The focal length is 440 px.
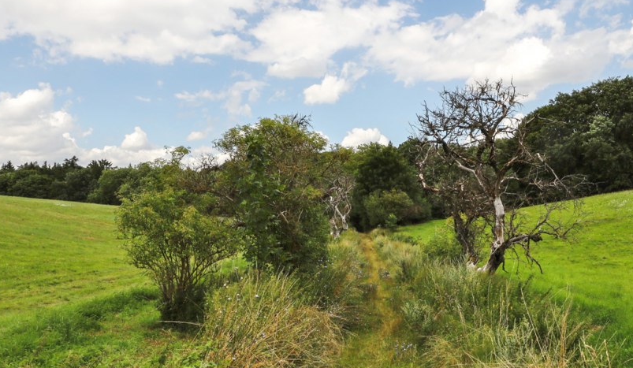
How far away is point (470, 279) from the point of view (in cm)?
959

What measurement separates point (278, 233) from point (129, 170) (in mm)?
70986

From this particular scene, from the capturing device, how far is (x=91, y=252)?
23.9m

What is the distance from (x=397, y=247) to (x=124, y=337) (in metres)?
18.7

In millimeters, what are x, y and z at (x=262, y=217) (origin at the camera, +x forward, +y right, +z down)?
(10500, -1158, 838)

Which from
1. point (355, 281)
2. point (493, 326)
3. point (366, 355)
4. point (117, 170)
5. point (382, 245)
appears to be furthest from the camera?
point (117, 170)

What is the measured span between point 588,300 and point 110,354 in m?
9.98

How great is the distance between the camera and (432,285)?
438 inches

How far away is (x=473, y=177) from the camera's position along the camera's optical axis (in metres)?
14.9

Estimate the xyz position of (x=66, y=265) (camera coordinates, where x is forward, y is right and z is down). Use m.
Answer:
(19.26, -9.76, 3.41)

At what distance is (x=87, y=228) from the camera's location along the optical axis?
109 feet

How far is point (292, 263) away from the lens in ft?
36.0

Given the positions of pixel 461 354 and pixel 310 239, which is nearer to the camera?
pixel 461 354

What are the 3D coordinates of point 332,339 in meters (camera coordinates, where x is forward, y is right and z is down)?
(8.28, 0.34, 3.00)

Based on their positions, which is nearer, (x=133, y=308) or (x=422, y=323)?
(x=422, y=323)

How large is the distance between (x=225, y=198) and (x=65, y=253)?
783 cm

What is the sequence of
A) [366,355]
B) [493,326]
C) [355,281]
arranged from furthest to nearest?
[355,281]
[366,355]
[493,326]

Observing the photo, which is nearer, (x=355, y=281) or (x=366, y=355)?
(x=366, y=355)

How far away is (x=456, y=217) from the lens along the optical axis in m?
13.1

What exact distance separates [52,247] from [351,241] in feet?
50.1

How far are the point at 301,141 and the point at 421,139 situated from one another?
14.5 m

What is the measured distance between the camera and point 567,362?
4658mm

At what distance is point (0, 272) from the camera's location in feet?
53.3
